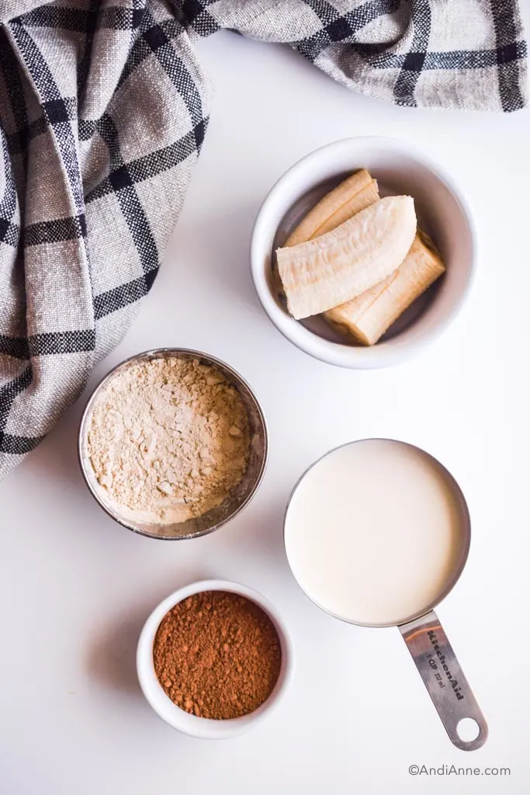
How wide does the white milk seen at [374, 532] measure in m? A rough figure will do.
around 0.09 meters
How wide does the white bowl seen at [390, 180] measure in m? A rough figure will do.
around 0.11 meters
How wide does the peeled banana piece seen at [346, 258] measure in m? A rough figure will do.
around 0.04 meters
